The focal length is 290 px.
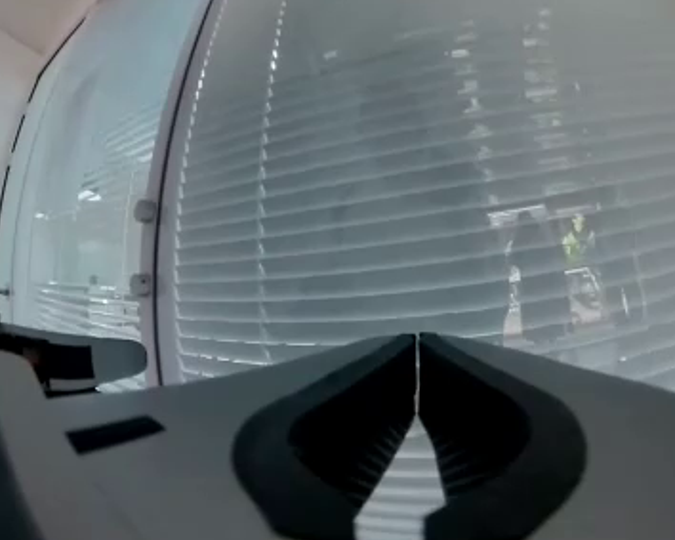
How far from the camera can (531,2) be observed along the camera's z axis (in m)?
0.19

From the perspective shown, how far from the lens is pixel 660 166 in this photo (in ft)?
0.50

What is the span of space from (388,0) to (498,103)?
222 mm

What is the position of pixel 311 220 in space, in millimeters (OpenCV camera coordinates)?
(-29, -53, 314)

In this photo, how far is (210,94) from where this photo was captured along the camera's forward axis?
15.62 inches

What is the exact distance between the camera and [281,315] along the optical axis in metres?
0.33

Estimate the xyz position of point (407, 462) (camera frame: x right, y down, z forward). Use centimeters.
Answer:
(5.7, 18.9, 26.2)

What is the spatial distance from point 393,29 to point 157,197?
398mm

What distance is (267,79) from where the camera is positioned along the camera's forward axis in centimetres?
34.9

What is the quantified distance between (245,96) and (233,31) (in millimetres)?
164

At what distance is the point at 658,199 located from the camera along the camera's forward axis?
0.16 metres

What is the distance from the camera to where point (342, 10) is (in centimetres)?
30.2

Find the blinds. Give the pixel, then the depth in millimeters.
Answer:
(527, 191), 217 millimeters

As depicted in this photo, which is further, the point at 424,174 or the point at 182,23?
the point at 182,23

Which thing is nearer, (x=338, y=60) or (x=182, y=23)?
(x=338, y=60)

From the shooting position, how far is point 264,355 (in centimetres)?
34.3

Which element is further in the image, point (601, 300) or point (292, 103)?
point (292, 103)
